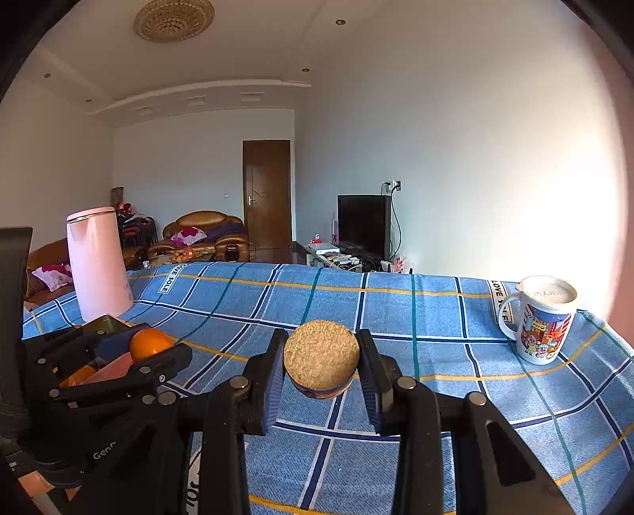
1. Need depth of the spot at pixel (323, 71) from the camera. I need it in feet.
8.0 feet.
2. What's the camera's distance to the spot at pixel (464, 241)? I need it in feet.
3.7 feet.
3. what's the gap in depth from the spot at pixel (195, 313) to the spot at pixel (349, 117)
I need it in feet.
5.6 feet.
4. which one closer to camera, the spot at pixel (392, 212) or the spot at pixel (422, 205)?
The spot at pixel (422, 205).
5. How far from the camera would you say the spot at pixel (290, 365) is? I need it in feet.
0.3 feet.
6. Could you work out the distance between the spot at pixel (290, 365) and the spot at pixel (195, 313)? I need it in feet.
1.1 feet.
